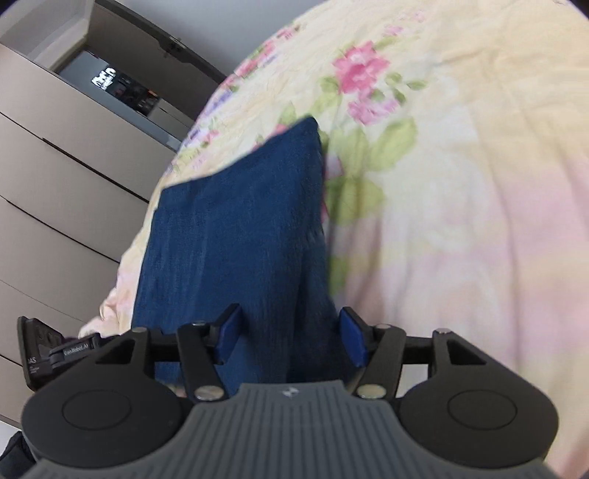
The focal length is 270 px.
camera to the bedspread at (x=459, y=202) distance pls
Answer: I'd say 13.8 centimeters.
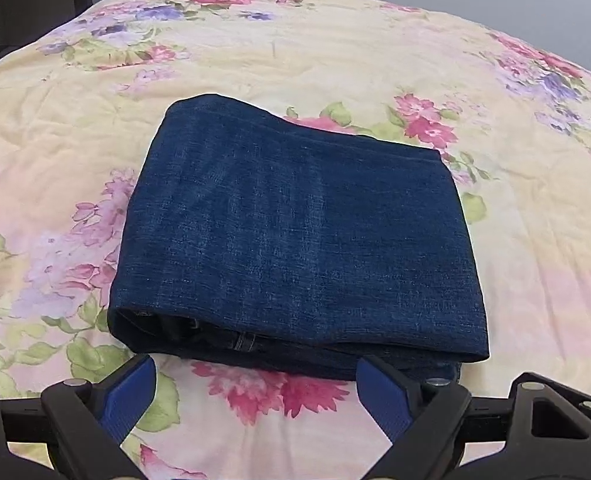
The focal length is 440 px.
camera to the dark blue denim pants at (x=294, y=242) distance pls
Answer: I'd say 24.1 centimeters.
